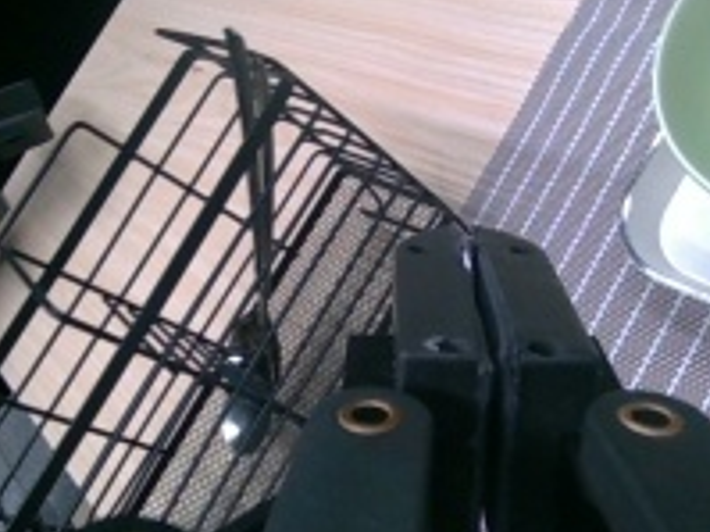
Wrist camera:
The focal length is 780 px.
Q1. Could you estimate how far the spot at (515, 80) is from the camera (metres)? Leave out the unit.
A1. 0.369

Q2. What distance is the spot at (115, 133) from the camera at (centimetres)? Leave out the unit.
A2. 61.4

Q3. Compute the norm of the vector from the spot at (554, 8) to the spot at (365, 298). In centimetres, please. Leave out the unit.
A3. 16.9

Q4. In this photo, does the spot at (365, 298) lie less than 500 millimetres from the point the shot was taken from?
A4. Yes

